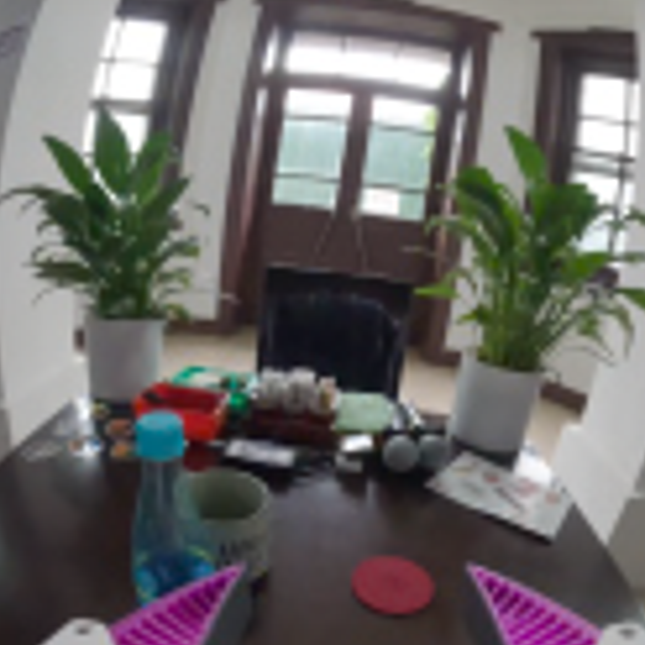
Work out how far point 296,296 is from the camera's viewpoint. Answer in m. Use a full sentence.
In this image, the depth of point 296,296 is roughly 1.31 m.
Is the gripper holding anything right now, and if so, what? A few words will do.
No, nothing
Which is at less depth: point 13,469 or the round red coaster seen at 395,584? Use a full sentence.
Depth-wise, of point 13,469 and the round red coaster seen at 395,584, the nearer is the round red coaster seen at 395,584.
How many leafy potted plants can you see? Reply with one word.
Two
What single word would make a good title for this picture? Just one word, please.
Tabletop
